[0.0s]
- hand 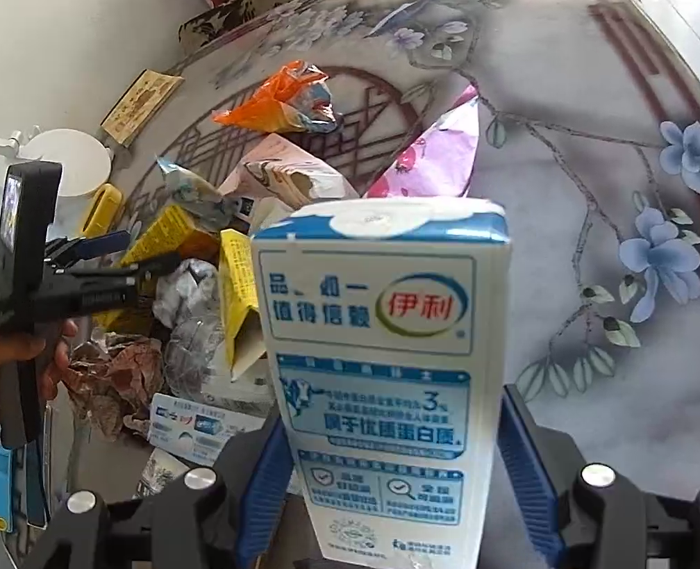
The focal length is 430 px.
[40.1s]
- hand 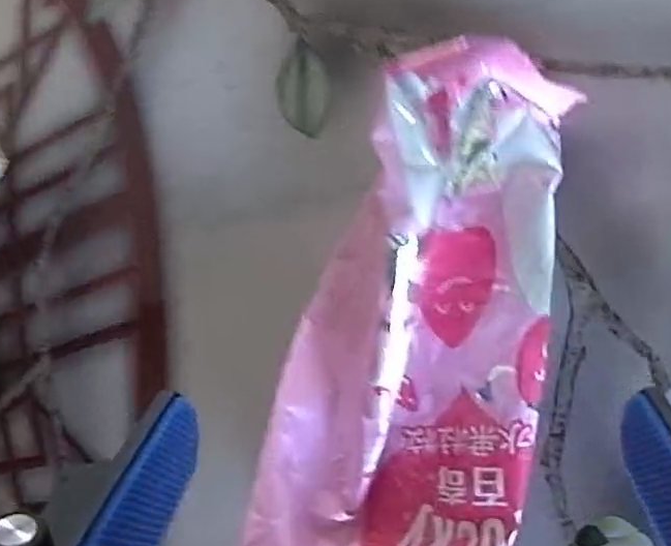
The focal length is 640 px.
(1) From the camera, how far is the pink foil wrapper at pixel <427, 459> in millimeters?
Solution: 121
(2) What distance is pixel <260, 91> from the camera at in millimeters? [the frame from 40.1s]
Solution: 183
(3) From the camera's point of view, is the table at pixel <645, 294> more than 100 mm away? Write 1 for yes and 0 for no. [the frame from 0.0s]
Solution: 1
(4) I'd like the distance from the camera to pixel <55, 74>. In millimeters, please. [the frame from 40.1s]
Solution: 214
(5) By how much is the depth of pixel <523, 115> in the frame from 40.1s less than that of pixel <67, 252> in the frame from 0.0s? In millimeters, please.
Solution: 186
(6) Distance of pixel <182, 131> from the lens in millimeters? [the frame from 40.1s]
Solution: 190
